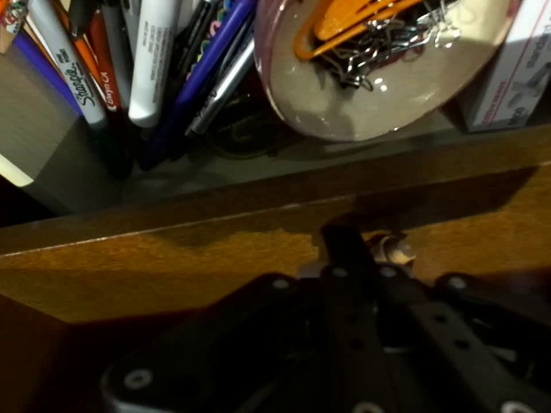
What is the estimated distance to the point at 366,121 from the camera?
0.715 ft

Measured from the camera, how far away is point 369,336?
9.2 centimetres

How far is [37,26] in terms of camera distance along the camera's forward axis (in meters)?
0.198

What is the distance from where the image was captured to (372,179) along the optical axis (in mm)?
152

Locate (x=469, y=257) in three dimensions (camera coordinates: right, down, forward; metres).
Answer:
(0.089, 0.023, 0.196)

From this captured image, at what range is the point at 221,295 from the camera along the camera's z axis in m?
0.226

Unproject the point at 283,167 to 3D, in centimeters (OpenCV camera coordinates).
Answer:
(0.5, -2.5, 26.6)

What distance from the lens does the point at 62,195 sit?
0.762 feet

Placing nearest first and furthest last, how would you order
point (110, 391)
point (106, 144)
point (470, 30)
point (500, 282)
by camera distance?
point (110, 391)
point (470, 30)
point (500, 282)
point (106, 144)

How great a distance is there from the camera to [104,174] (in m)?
0.274

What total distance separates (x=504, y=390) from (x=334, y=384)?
2.9 cm

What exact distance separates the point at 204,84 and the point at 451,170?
13.9 cm

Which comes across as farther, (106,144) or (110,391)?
(106,144)

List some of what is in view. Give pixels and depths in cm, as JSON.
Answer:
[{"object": "white box", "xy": [525, 74], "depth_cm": 20.5}]

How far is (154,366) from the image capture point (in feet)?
0.289

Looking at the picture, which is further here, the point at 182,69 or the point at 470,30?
the point at 182,69

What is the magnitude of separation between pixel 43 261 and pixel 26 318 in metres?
0.065

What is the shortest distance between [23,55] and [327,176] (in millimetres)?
180
